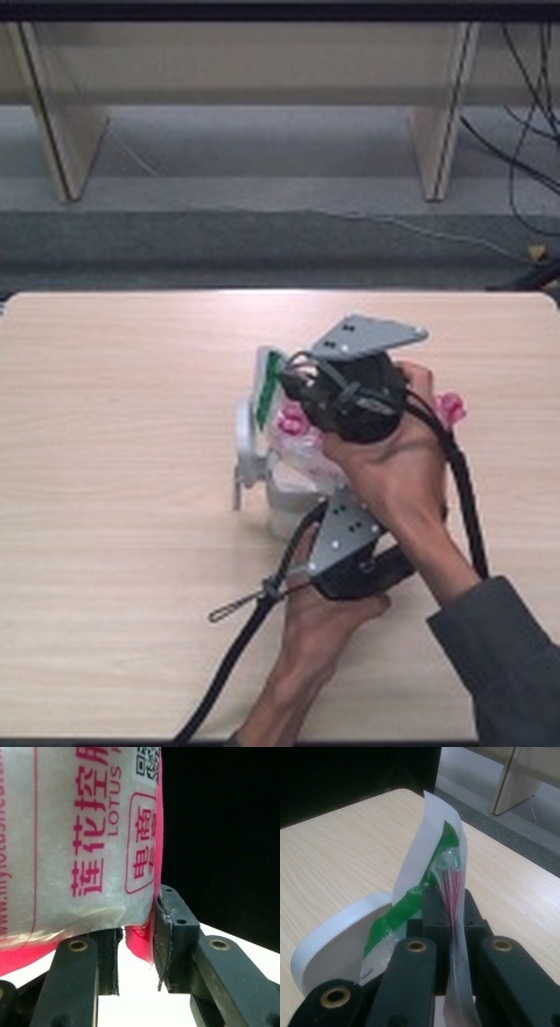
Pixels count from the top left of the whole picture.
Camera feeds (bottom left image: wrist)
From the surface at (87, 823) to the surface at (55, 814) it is 0.8cm.
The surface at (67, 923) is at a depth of 7.3cm.
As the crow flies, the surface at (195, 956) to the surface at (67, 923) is 3.8cm.
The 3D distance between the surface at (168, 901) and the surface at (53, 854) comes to 4.5cm.
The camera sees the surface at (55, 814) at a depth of 5.7cm.
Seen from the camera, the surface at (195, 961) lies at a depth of 7.4cm.
